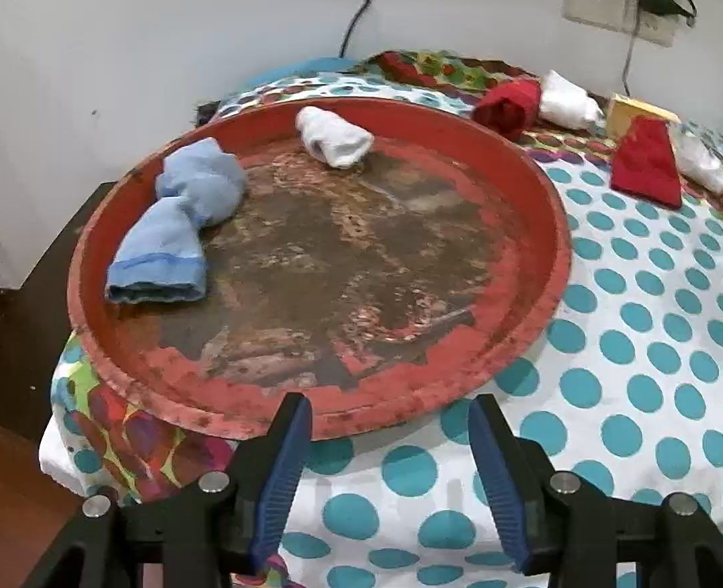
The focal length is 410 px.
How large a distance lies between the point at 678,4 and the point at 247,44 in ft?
1.957

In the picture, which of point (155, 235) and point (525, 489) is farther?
point (155, 235)

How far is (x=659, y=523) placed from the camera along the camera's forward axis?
5.7 centimetres

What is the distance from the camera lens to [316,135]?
0.311 m

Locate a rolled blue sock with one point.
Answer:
(181, 225)

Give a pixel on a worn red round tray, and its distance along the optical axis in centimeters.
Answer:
(537, 245), 24.5 centimeters

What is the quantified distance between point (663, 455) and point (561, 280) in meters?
0.108

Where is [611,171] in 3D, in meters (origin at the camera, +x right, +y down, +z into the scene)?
(0.232, -0.116, 0.322)

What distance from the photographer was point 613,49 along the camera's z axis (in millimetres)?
405

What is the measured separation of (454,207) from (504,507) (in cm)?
24.5

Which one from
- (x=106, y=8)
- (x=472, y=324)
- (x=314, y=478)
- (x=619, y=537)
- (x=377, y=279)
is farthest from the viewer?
(x=106, y=8)

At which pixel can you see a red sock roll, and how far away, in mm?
[507,104], 341 mm

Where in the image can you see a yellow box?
[631, 114]

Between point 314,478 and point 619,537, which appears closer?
point 619,537

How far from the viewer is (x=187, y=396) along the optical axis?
0.195 meters

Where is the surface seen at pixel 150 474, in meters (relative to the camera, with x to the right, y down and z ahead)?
(-0.112, 0.094, 0.182)

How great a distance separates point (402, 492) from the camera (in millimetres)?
161

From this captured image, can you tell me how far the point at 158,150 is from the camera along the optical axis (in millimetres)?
307

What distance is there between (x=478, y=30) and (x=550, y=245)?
1.226 ft

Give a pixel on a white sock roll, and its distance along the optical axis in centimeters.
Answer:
(568, 101), 36.9 centimeters

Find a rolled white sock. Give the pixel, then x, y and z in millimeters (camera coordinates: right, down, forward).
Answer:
[336, 138], at (-21, -122, 307)

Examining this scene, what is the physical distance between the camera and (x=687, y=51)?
367 mm

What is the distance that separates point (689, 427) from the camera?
0.530ft
